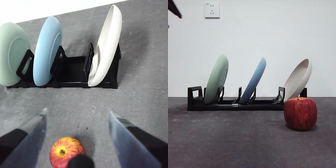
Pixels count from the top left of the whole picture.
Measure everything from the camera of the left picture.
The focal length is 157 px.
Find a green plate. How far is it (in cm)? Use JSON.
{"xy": [7, 52], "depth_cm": 43.2}
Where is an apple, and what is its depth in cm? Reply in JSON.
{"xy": [66, 152], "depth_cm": 31.3}
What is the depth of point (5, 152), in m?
0.068
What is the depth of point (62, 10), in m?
0.727
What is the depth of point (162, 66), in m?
0.410
